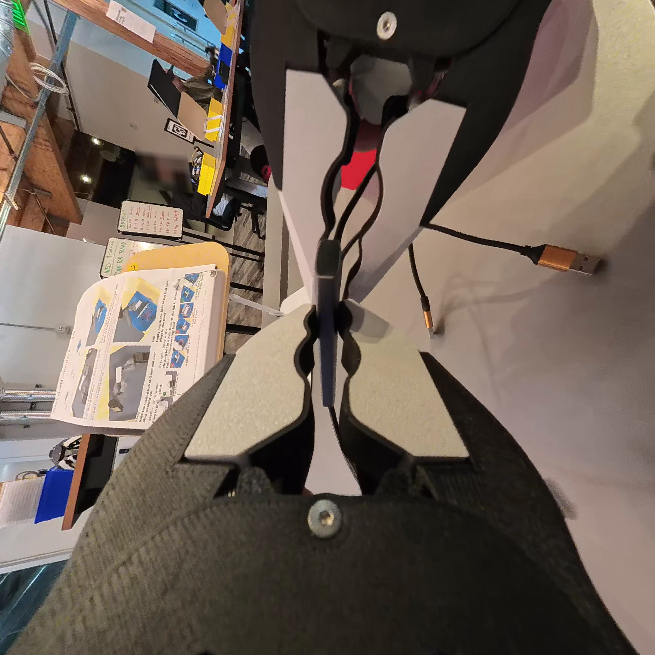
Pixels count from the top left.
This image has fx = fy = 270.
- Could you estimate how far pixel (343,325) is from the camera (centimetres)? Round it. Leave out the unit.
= 12
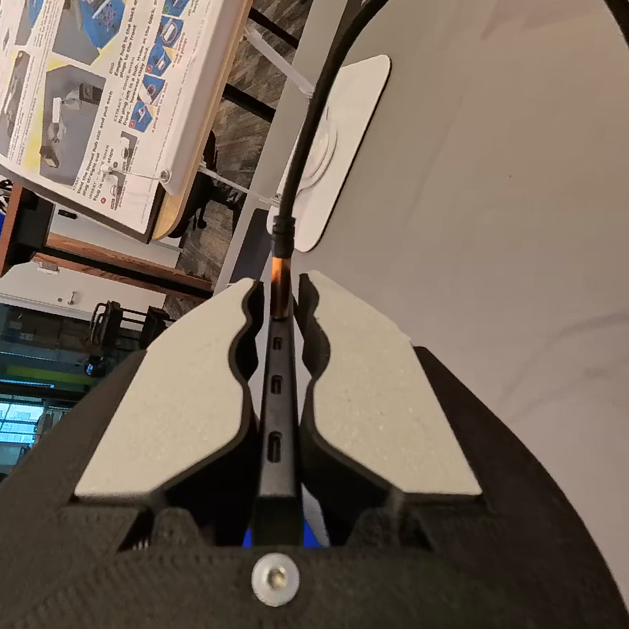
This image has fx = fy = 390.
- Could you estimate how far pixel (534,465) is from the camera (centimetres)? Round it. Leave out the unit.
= 7
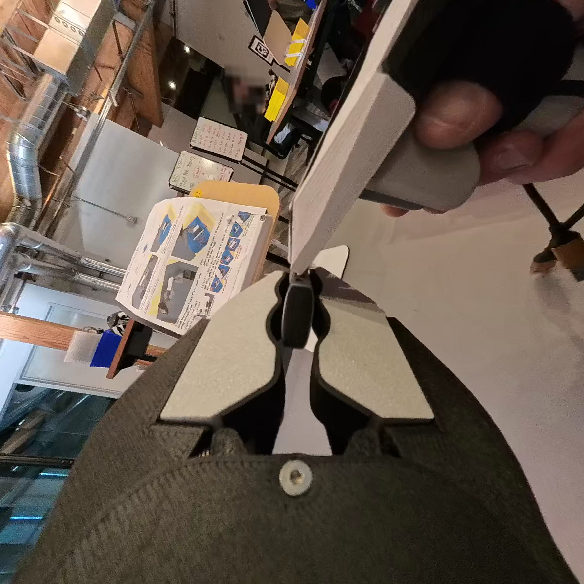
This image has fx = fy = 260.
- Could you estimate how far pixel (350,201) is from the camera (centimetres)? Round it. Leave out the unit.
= 9
